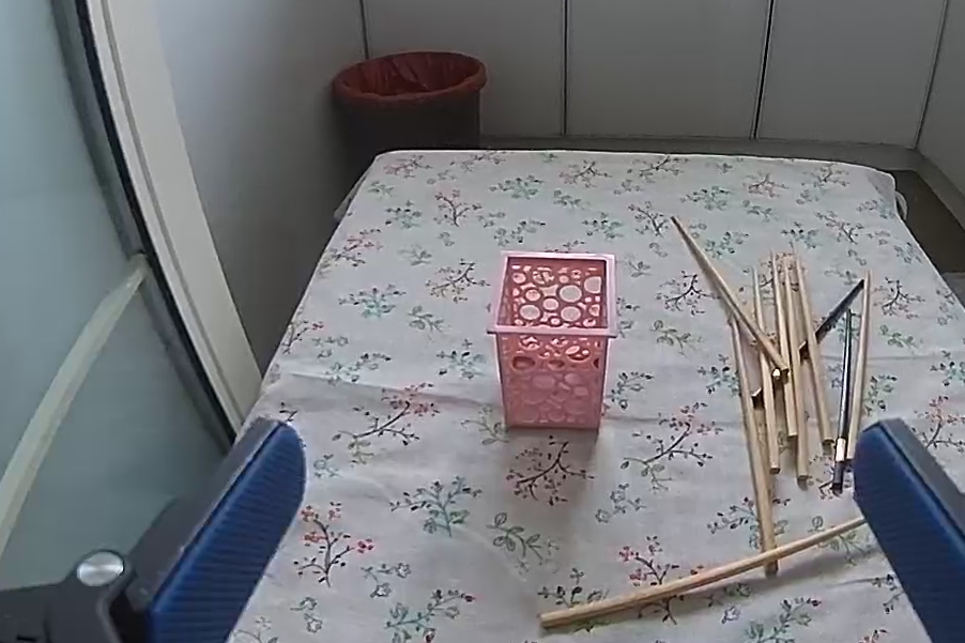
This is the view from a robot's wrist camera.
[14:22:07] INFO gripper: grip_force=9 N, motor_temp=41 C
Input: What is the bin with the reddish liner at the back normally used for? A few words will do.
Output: Holding rubbish
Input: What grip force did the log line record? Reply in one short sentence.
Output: The log recorded a grip force of 9 N.
Input: how wide is the pink holder located at (554, 354), more than 1 inch?
Output: Yes.
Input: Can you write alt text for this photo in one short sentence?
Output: A pink perforated holder stands on a floral tablecloth beside a loose pile of thin sticks, with blue gripper fingers at the edges.
Input: Determine the length of the pink holder located at (554, 354). Use a full sentence.
Output: The true length of the pink holder located at (554, 354), not its pixel size, is 4.8 inches.
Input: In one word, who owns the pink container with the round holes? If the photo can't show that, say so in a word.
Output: Unknown
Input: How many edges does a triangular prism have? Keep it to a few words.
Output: Nine edges
